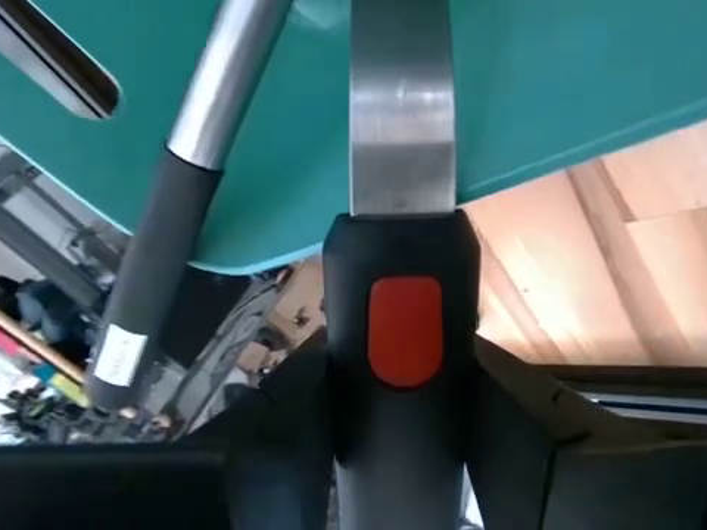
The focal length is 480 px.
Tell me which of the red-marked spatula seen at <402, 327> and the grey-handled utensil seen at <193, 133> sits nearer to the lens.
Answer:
Looks like the red-marked spatula.
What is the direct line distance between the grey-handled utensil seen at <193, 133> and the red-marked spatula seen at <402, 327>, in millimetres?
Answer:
Estimated: 86 millimetres.
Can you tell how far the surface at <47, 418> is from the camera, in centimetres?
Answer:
The depth is 243.3 centimetres.
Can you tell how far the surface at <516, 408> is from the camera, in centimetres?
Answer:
I'd estimate 6.8 centimetres.
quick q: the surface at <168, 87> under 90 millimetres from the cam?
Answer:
no
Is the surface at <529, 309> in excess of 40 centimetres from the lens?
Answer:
no
